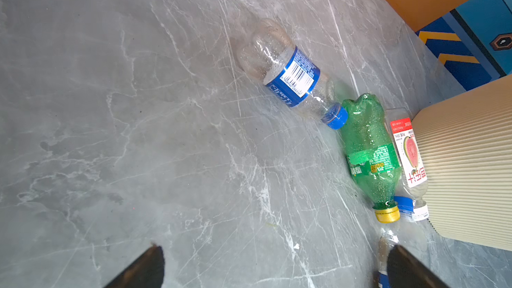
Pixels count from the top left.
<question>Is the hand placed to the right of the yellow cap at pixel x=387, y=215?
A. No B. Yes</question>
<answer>A</answer>
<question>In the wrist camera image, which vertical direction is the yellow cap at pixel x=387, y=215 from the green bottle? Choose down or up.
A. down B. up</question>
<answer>A</answer>
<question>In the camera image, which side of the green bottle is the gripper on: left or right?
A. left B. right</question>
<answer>A</answer>
